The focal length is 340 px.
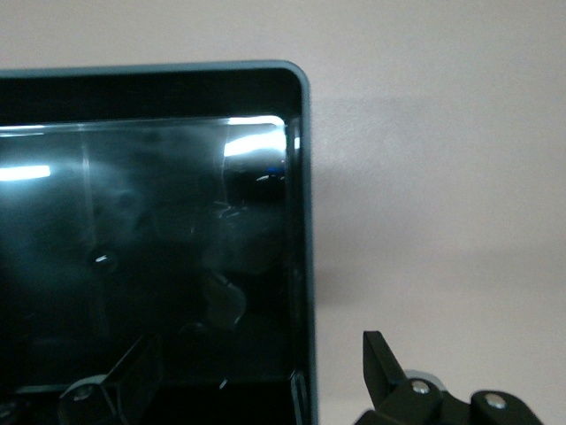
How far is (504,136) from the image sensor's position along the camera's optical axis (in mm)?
269

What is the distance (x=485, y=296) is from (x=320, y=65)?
0.773ft

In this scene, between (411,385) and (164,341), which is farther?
(164,341)

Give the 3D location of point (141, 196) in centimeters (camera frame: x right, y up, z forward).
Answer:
(-11.6, 1.4, 27.6)

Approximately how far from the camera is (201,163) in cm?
27.2

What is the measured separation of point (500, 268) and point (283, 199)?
192mm

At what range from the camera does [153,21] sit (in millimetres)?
254

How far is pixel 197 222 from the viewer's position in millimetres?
279

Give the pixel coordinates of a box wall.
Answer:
(298,222)

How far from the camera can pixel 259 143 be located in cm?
27.0

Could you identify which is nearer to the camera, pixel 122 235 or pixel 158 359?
pixel 158 359

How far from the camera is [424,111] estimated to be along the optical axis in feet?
0.872

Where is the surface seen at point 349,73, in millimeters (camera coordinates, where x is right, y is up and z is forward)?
(49, 108, 261)

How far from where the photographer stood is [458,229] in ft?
0.922

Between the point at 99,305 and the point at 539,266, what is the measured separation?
374mm

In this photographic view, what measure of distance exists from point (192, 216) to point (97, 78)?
0.134 meters

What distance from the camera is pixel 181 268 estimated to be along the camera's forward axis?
285mm
